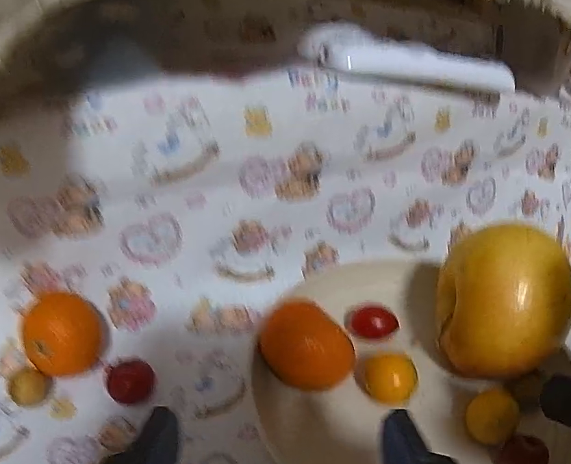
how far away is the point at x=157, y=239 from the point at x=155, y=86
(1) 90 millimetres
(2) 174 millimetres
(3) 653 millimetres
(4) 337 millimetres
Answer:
(1) 90 millimetres
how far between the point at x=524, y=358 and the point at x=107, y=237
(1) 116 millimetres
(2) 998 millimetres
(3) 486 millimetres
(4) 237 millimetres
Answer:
(4) 237 millimetres
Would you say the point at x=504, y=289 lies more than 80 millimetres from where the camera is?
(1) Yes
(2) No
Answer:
(1) Yes
